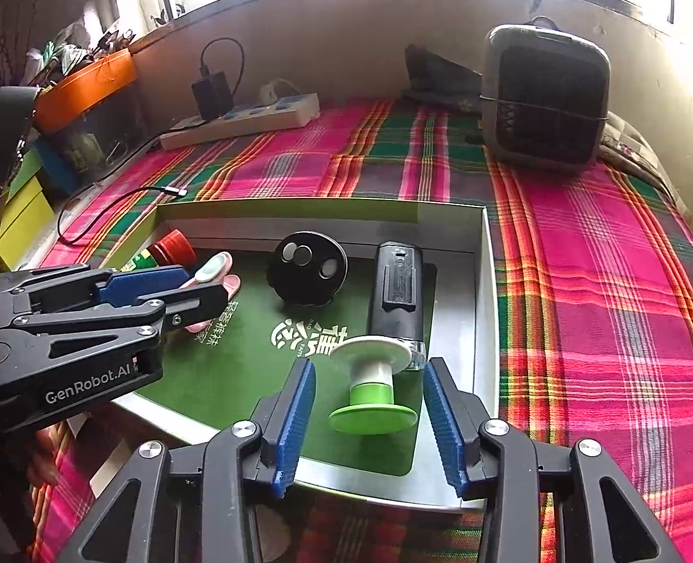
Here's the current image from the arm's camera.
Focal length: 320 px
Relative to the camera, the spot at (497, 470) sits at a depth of 6 centimeters.
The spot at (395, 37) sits 35 centimeters from the camera.
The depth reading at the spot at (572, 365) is 13 centimeters.
